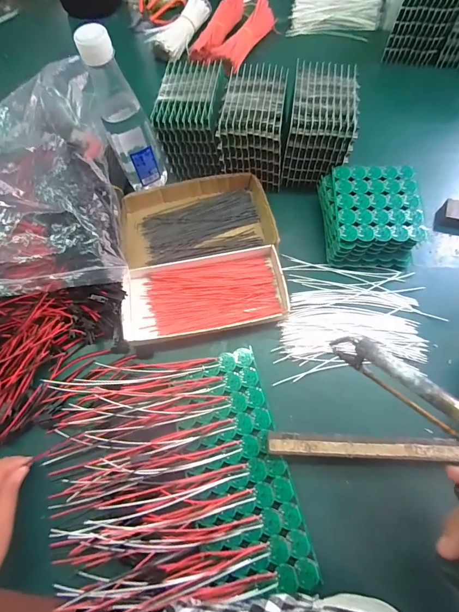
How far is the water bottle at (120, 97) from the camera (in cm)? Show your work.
Edge pixels: (81, 25), (154, 187)
Real size ~ 20.7 cm
Apparent size = sqrt((154 - 81)**2 + (187 - 25)**2) = 178 px
Focal length ~ 340 px
Depth = focal length * real size / apparent size = 340 * 20.7 / 178 = 39.5 cm
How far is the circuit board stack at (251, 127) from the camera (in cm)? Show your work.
Edge pixels: (274, 65), (266, 190)
Real size ~ 16.0 cm
Apparent size = sqrt((274 - 266)**2 + (190 - 65)**2) = 125 px
Depth = focal length * real size / apparent size = 340 * 16.0 / 125 = 43.5 cm
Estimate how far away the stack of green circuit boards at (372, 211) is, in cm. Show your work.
Edge pixels: (322, 218), (424, 218)
Real size ~ 12.3 cm
Apparent size = 424 - 322 = 102 px
Depth = focal length * real size / apparent size = 340 * 12.3 / 102 = 41.0 cm
